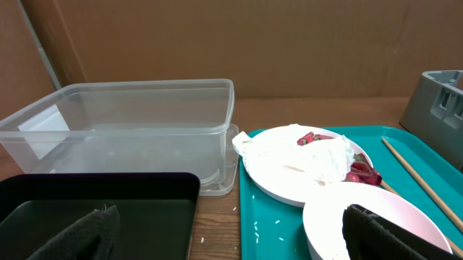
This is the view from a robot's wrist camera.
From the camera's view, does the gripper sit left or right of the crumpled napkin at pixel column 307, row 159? left
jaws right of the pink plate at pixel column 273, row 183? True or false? False.
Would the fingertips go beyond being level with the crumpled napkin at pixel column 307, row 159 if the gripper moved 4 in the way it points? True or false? False.
